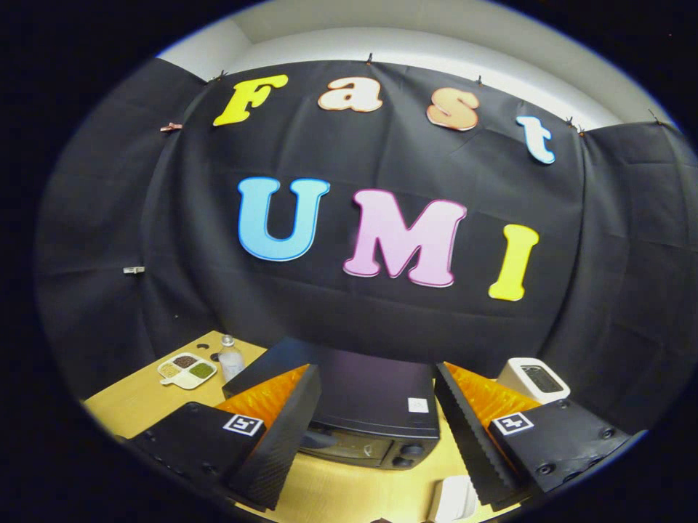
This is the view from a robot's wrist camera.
[request] Does the square black-and-white marker at <243, 425> fall at a range of less than 30 mm from the camera?
A. Yes
B. No
[reply] B
[request] Tell me if the surface at <265, 280> is nearer to the camera than 1300 mm.
A. Yes
B. No
[reply] A
[request] Give me the depth of the toaster oven at <363, 399>.
A. 580 mm
B. 303 mm
[reply] B
[request] Estimate the camera's range to the surface at <342, 275>.
A. 1344 mm
B. 436 mm
C. 249 mm
D. 766 mm
[reply] D
[request] Find the real distance, not the image one, between the square black-and-white marker at <243, 425> and the toaster oven at <363, 399>.
A. 200 mm
B. 132 mm
C. 301 mm
[reply] C
[request] is the surface at <387, 144> further away than 500 mm from cam
A. Yes
B. No
[reply] A
[request] Answer this for the image: the surface at <205, 303> closer to the camera than the white sticker at <418, 404>?
A. No
B. Yes
[reply] A
[request] depth of the surface at <513, 365>
A. 941 mm
B. 428 mm
[reply] B
